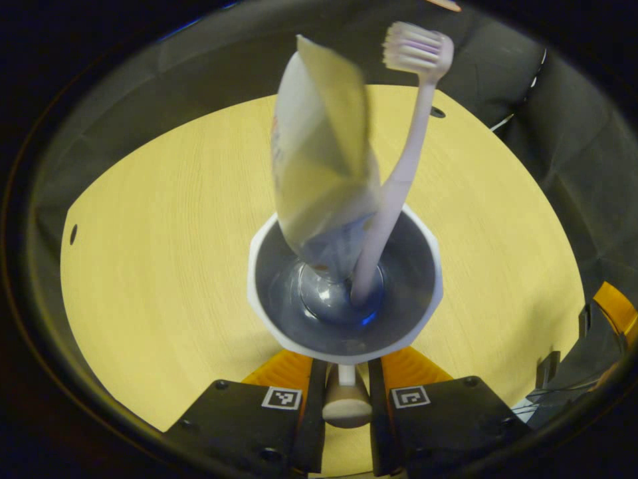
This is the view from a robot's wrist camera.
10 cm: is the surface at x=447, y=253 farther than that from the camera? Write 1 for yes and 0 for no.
1
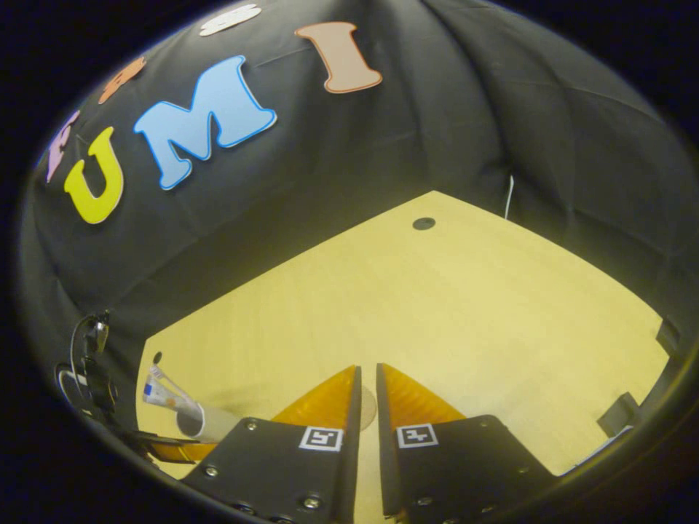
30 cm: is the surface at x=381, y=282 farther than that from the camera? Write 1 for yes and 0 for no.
1
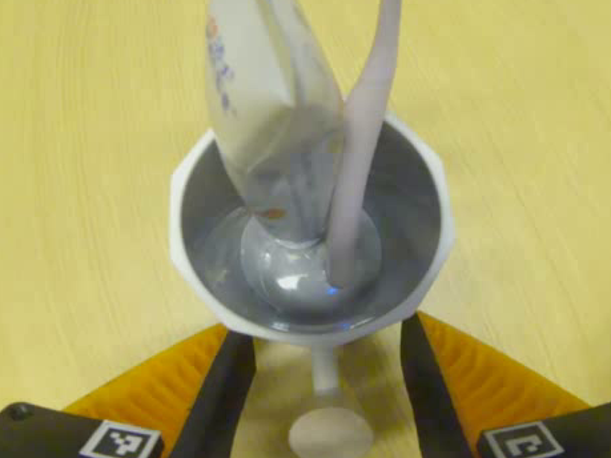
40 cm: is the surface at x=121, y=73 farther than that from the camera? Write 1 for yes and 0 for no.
0
